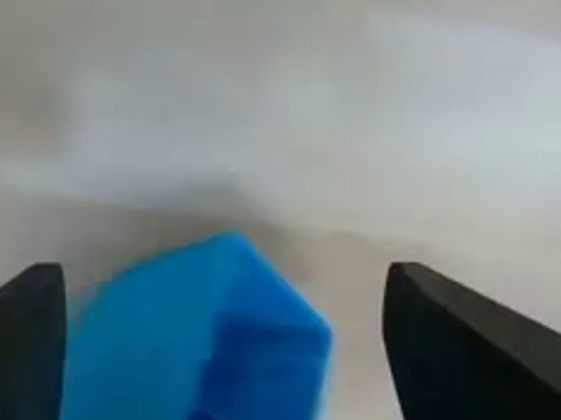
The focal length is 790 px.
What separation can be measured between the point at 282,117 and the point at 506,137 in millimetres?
44

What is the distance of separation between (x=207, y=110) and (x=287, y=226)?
29 mm

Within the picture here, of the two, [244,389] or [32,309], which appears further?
[244,389]

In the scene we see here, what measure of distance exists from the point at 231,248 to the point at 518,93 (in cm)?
6.0

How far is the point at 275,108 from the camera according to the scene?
0.461ft

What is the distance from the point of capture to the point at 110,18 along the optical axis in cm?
12.5

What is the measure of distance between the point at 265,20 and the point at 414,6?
0.085 ft

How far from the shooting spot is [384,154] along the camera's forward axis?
151 millimetres

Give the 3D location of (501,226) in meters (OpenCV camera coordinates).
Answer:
(0.043, 0.003, 0.166)

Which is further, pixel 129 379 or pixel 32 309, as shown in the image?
pixel 129 379

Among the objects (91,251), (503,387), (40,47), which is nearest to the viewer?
(503,387)

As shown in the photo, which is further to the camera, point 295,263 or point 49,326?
point 295,263

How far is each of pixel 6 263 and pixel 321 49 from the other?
69 millimetres

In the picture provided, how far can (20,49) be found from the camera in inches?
4.86

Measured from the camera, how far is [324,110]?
14.3 cm

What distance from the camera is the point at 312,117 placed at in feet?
0.470

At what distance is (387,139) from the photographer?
14.9 cm

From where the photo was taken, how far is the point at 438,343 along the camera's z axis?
94 millimetres

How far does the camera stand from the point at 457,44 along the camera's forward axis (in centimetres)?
14.4

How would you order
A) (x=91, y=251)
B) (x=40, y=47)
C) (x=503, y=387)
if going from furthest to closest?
(x=91, y=251) → (x=40, y=47) → (x=503, y=387)

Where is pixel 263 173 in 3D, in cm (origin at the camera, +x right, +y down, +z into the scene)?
(-0.4, -0.7, 14.6)

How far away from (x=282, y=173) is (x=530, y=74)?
0.049 m

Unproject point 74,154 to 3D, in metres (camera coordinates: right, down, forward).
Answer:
(-0.036, -0.010, 0.134)
